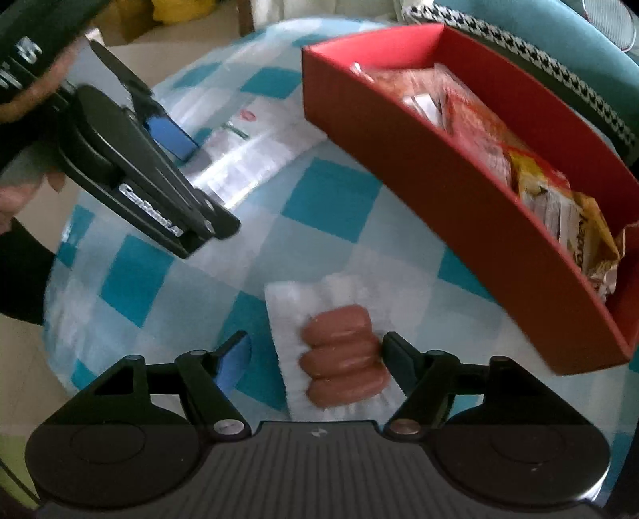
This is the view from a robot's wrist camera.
[INFO] true distance the spot at 479,107 to the spot at 97,252: 31.6 cm.
[INFO] the spot at 224,313 distance from viewpoint: 15.7 cm.
[INFO] the spot at 122,282 depth from viewpoint: 16.3 cm.
